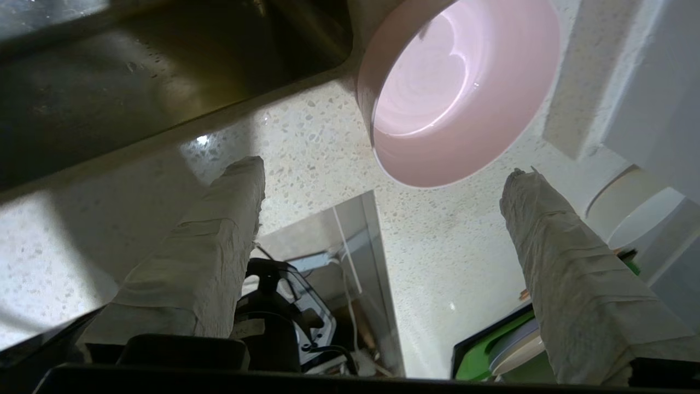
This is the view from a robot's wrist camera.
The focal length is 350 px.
deeper of point x=257, y=296 and point x=29, y=187 ... point x=257, y=296
3D distance between point x=35, y=190 and point x=3, y=199 ... 1.4 cm
distance point x=29, y=187 to point x=257, y=296 ... 22.3 cm
point x=3, y=199 z distance from camera ... 18.2 cm
point x=35, y=190 observed depth ... 18.5 cm
